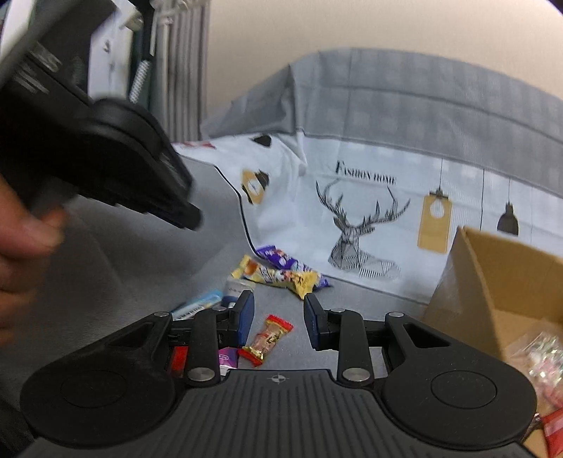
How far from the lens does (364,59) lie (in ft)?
1.62

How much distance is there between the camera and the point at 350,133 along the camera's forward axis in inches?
21.08

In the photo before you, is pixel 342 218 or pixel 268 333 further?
pixel 342 218

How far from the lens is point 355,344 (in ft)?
0.23

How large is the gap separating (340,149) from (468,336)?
46.9 centimetres

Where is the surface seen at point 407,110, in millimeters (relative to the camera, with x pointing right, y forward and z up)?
(277, 475, 275)

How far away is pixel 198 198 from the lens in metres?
0.32

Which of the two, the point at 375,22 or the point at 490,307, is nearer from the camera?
the point at 490,307

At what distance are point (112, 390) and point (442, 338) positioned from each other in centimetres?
9.4

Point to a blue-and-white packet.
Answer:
(199, 303)

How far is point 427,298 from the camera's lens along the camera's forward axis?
0.36m

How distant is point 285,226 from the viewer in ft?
1.66

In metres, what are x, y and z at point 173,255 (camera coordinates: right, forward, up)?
(-0.128, 0.300, -0.022)

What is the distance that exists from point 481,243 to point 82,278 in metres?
0.45

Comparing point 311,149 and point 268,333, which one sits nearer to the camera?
point 268,333

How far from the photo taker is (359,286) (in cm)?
38.9

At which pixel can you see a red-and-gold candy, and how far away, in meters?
[269, 338], 0.281 meters

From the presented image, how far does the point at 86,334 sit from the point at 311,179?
0.49 meters

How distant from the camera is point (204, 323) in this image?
0.08 meters
